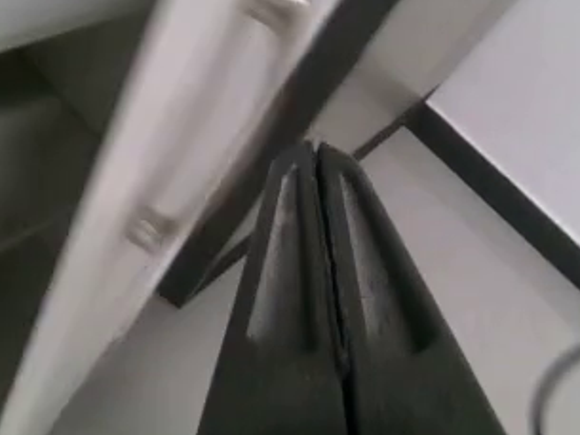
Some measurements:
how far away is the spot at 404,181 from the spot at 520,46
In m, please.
approx 0.363 m
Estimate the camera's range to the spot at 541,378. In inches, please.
Somewhere near 50.5 in.
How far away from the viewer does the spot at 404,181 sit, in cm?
Somewhere near 138.4 cm.
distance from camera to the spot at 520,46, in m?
I'd say 1.260 m.
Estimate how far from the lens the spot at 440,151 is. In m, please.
That's 1.453 m.
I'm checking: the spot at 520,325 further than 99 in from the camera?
no
